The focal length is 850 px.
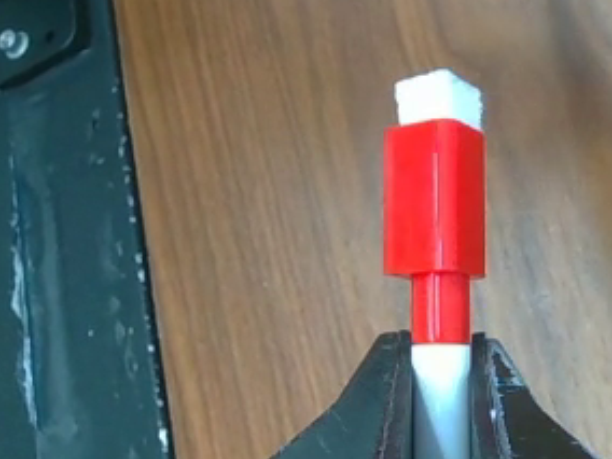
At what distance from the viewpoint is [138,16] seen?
40.8cm

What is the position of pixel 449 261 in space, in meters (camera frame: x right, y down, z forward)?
(0.021, 0.005, 0.123)

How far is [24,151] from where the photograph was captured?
0.417m

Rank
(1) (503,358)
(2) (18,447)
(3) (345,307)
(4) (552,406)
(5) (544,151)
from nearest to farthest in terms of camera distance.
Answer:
(1) (503,358) < (4) (552,406) < (5) (544,151) < (3) (345,307) < (2) (18,447)

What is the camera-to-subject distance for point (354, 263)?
12.39 inches

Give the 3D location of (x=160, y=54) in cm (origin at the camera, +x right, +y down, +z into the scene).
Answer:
(-6.3, -7.7, 39.4)

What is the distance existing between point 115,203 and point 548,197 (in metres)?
0.192

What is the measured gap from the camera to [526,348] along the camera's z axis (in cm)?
27.1

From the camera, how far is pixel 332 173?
12.96 inches

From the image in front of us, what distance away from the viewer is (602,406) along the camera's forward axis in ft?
0.831

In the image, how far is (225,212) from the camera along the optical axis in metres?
0.353

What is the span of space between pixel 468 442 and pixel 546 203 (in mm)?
178

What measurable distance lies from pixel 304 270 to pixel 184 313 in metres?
0.058

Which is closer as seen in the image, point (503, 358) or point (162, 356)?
point (503, 358)

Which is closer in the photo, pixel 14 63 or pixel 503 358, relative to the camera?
pixel 503 358

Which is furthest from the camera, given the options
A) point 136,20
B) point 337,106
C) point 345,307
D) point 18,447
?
point 136,20

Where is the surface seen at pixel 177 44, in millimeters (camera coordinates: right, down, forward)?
(-55, -81, 390)

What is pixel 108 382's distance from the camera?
0.359 m

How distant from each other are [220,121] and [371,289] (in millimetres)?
106

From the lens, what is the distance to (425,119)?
12.9 cm

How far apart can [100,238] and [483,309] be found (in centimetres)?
17.8

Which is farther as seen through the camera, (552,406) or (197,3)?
(197,3)
